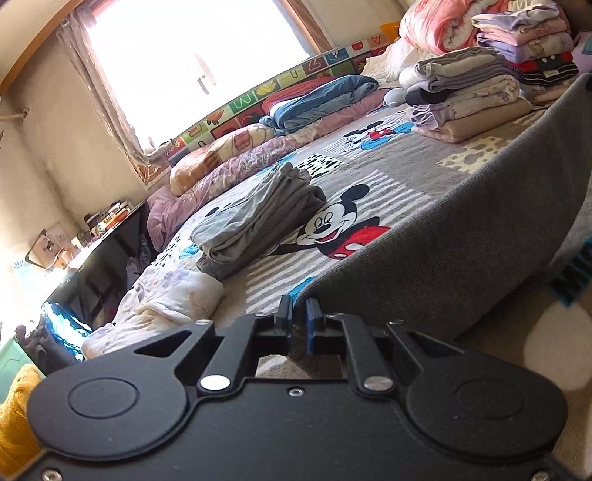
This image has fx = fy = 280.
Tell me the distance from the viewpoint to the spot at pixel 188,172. 129 centimeters
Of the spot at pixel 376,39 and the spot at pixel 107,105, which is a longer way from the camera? the spot at pixel 376,39
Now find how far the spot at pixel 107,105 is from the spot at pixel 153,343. 181 centimeters
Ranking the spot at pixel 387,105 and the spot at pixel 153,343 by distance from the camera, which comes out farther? the spot at pixel 387,105
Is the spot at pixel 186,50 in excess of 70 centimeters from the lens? yes
